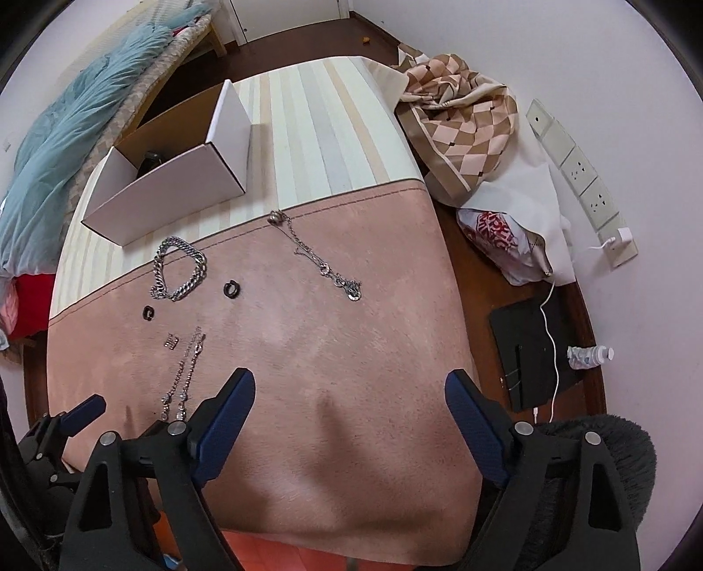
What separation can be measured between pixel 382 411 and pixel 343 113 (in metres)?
0.285

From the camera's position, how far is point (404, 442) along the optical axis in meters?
0.155

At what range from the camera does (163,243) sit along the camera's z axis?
21.8 cm

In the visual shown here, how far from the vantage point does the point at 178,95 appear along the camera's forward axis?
1.125 meters

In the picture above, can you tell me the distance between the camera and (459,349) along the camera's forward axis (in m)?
0.168

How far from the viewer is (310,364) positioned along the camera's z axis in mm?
176

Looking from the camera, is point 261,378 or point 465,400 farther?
point 261,378

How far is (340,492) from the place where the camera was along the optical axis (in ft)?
0.486

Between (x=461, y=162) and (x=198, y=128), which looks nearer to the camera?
(x=198, y=128)

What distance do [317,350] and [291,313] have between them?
33 millimetres

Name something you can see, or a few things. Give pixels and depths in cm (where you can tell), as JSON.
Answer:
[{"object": "blue-quilted bed", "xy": [66, 132]}, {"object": "thin gem-set chain", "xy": [178, 376]}, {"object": "striped cloth", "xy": [325, 132], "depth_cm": 23.6}, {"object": "chunky silver chain bracelet", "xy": [178, 268]}, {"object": "thin pendant chain", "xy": [319, 259]}, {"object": "black stand", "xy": [532, 347], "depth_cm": 53.4}]

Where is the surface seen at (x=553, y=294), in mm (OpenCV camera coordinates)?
(531, -11, 559)

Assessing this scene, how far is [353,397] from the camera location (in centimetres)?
16.7

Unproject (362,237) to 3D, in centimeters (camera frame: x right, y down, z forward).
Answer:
(1.0, -4.5, 19.8)

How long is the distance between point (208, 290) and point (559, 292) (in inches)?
29.86

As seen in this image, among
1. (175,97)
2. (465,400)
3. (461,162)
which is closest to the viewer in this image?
(465,400)

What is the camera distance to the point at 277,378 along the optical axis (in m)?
0.175

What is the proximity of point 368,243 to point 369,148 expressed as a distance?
0.104 m
